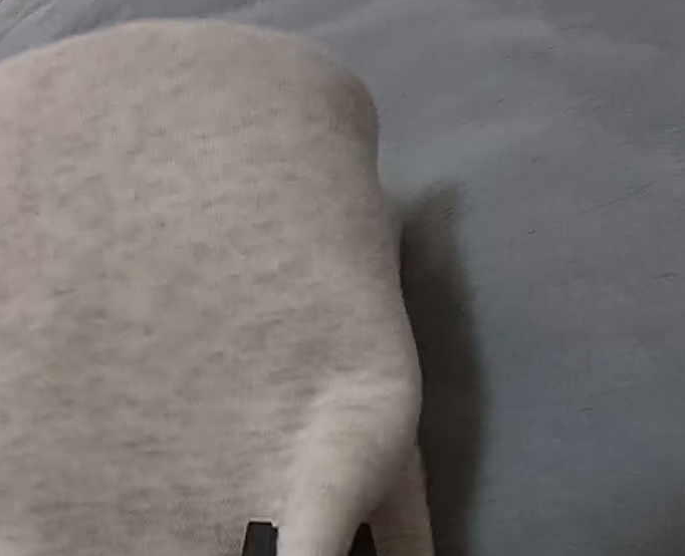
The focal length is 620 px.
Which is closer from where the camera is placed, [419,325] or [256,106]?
[256,106]

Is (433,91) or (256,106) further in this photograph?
(433,91)

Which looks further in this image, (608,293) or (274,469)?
(608,293)

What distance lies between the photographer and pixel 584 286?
0.501 ft

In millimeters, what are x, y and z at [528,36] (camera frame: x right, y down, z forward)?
(72, -96, 219)

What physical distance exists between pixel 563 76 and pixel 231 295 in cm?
14.5

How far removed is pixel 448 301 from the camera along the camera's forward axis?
0.168 m

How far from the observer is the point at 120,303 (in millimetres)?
125

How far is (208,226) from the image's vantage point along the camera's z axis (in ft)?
0.421

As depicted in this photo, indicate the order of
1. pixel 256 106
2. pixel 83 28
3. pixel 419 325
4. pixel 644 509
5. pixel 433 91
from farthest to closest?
pixel 83 28 > pixel 433 91 > pixel 419 325 > pixel 256 106 > pixel 644 509

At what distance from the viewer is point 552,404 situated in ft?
0.456

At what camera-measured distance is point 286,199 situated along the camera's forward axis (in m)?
0.130

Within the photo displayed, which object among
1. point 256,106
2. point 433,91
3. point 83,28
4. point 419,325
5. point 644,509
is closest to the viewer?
point 644,509

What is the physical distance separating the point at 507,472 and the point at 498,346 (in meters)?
0.034

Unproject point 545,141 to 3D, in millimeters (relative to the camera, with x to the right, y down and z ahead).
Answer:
(64, -45, 186)

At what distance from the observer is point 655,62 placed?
18.4 cm

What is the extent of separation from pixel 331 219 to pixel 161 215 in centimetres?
3.7

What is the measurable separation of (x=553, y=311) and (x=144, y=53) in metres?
0.121

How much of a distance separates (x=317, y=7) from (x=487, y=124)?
0.497 ft

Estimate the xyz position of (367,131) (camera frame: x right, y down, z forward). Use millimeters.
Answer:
(6, -35, 146)

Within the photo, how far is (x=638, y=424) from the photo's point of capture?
4.98 inches

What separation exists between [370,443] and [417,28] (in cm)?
20.2

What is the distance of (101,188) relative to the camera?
0.429 ft
